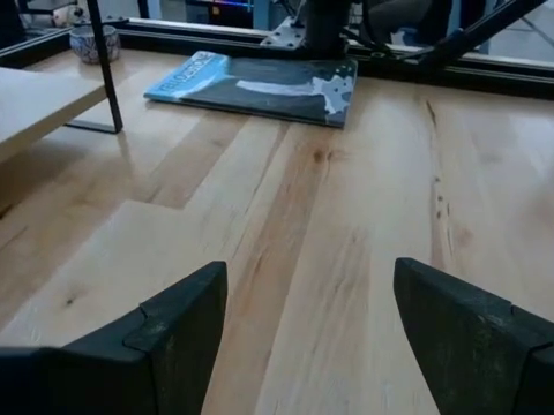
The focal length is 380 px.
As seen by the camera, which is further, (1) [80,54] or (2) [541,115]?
(1) [80,54]

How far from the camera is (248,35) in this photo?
0.582 m

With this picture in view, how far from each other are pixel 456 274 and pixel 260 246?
0.122m

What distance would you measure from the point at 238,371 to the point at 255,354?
0.48 inches

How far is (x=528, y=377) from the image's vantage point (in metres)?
0.057

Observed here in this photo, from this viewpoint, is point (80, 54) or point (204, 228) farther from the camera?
point (80, 54)

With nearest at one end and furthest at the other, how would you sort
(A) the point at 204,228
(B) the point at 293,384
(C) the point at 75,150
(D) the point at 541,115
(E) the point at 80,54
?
(B) the point at 293,384
(A) the point at 204,228
(C) the point at 75,150
(D) the point at 541,115
(E) the point at 80,54

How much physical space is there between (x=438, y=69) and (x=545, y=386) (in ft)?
1.644

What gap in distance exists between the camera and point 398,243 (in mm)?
248

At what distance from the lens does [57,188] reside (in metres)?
0.279

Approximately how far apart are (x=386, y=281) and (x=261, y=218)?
0.305 ft

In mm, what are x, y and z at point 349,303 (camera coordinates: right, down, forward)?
(40, 54, 208)

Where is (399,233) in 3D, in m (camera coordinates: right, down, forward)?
(0.084, 0.018, 0.256)

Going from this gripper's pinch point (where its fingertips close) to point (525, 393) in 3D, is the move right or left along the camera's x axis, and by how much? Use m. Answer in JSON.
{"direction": "right", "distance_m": 0.030}

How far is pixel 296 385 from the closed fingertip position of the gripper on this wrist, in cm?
8.7

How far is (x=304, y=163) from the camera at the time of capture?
1.056 feet

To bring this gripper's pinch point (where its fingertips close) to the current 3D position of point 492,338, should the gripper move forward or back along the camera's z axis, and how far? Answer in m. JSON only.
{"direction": "back", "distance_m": 0.045}

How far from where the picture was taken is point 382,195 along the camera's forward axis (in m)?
0.290

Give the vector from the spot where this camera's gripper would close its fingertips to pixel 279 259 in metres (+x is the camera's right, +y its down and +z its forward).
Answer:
(-0.007, 0.012, 0.122)

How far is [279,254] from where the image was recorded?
0.773ft

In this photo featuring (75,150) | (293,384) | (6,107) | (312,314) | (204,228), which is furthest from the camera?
(75,150)

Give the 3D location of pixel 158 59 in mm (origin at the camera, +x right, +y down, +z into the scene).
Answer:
(-168, -210, 529)

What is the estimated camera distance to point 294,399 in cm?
16.6

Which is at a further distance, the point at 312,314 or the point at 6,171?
the point at 6,171

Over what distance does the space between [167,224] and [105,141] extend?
0.138 metres

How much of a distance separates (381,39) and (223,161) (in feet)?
1.078

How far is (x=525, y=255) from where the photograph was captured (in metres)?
0.244
